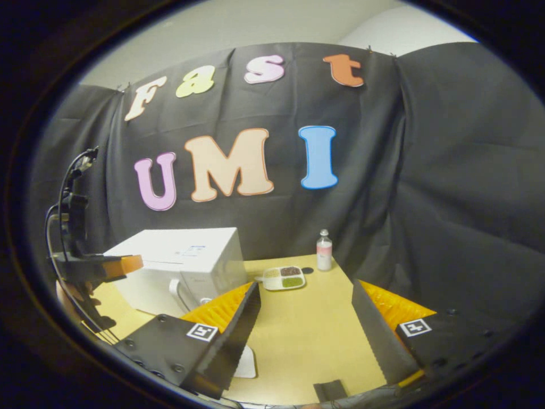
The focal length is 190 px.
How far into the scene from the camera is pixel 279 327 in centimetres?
38.9

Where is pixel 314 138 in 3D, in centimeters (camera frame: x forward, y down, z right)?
(68.4, -30.6, 16.1)

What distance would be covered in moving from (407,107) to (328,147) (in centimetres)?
51.6

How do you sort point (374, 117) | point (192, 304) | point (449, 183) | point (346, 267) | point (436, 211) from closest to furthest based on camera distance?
point (192, 304)
point (449, 183)
point (436, 211)
point (374, 117)
point (346, 267)

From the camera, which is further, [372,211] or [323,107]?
[372,211]

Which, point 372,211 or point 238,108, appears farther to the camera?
point 372,211

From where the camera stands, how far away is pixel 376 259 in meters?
0.786

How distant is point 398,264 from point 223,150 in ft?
3.345

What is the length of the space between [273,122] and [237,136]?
16.2 centimetres

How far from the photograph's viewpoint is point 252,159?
2.307 ft

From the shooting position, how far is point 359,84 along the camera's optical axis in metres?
0.631

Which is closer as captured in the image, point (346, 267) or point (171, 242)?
point (171, 242)

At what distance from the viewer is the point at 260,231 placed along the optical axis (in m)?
0.770

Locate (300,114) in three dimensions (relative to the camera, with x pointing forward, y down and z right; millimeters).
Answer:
(666, -427, 99)

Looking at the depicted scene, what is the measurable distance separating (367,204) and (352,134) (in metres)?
0.371

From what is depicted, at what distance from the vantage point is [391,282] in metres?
0.738

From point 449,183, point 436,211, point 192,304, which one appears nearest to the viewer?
point 192,304

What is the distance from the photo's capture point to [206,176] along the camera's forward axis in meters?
0.715

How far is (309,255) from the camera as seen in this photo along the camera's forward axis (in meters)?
0.786

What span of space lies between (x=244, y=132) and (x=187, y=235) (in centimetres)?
48.6

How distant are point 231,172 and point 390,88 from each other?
0.924m

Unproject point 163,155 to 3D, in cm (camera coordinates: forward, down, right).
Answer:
(68.4, -24.5, -50.2)

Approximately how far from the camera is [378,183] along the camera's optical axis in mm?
735
